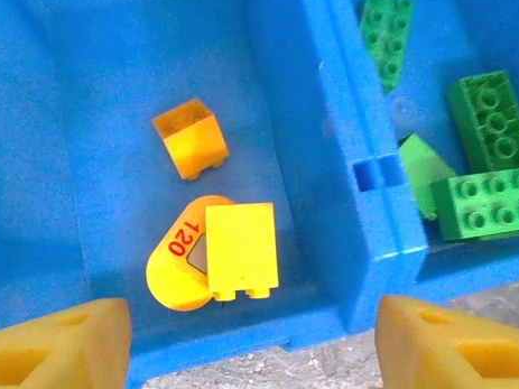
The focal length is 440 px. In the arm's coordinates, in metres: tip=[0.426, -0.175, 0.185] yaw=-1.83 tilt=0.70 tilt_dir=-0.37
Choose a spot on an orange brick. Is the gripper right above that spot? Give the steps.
Orange brick: at (188, 137)
Spot straight below the gripper: (229, 293)
Offset right in the image ≈ -0.022 m
Offset up in the image ≈ 0.081 m
Image right, in the arm's axes = (cos(yaw), sin(yaw)) = (cos(-1.83), sin(-1.83)) = (-0.256, -0.967)
Image up, in the arm's axes = (-sin(yaw), cos(yaw)) = (0.967, -0.256)
Move = offset right × image right + offset up × image up = -0.022 × (-0.256, -0.967) + 0.081 × (0.967, -0.256) = (0.084, 0.001) m
Goal = tip + move = (0.426, -0.175) + (0.084, 0.001) = (0.510, -0.174) m
Distance to move = √(0.084² + 0.001²) = 0.084 m
Lined up (within 0.02 m)? 0.084 ≥ 0.02, so no
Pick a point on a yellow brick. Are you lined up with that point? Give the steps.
Yellow brick: at (240, 249)
Spot straight below the gripper: (229, 293)
Offset right in the image ≈ 0.004 m
Offset up in the image ≈ 0.019 m
Image right, in the arm's axes = (cos(yaw), sin(yaw)) = (cos(-1.83), sin(-1.83)) = (-0.256, -0.967)
Image up, in the arm's axes = (-sin(yaw), cos(yaw)) = (0.967, -0.256)
Move = offset right × image right + offset up × image up = 0.004 × (-0.256, -0.967) + 0.019 × (0.967, -0.256) = (0.017, -0.009) m
Goal = tip + move = (0.426, -0.175) + (0.017, -0.009) = (0.443, -0.184) m
Distance to move = √(0.017² + (-0.009)²) = 0.019 m
Lined up (within 0.02 m)? 0.019 < 0.02, so yes
